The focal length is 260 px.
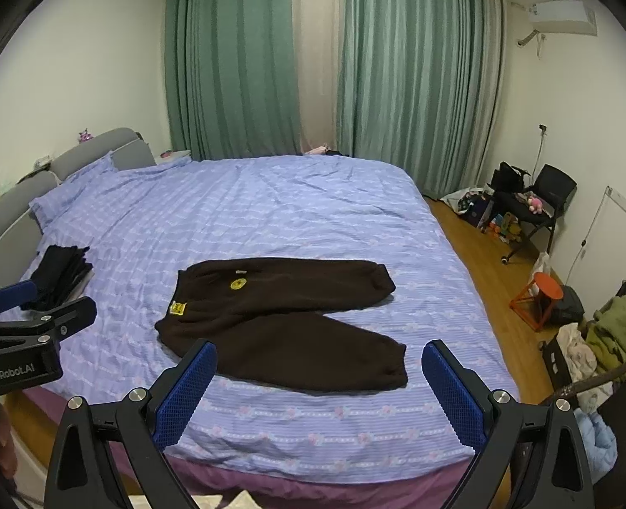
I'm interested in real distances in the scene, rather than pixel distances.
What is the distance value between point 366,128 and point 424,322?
6.758 feet

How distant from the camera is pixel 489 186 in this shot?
1.997 meters

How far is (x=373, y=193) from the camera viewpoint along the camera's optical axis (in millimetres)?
1187

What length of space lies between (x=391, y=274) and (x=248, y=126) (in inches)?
86.13

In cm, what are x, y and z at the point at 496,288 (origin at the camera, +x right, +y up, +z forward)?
(126.6, -22.3, 144.7)

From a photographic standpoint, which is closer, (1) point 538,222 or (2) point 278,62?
(1) point 538,222

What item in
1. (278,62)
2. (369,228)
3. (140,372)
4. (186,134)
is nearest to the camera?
(140,372)

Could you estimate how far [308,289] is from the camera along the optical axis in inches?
24.20

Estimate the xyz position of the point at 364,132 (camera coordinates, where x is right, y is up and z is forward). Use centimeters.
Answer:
(46.5, 112.5, 215.7)

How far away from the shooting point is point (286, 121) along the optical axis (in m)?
2.190

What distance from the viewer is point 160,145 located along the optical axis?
224.4 cm

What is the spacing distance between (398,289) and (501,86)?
255.0 centimetres

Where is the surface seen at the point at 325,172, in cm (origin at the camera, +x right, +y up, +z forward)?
(6.8, 45.2, 136.9)

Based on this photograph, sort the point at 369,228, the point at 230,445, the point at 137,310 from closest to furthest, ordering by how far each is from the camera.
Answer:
the point at 230,445 → the point at 137,310 → the point at 369,228

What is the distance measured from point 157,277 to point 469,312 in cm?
90.8

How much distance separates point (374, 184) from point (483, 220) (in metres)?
1.467

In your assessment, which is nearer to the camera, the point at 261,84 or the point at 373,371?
the point at 373,371

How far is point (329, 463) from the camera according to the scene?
0.333 metres

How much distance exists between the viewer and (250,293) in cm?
58.3

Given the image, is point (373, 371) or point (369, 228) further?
point (369, 228)

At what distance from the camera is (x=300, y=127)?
2196mm

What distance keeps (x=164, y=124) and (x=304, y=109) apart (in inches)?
60.13

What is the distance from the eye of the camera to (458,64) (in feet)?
5.234
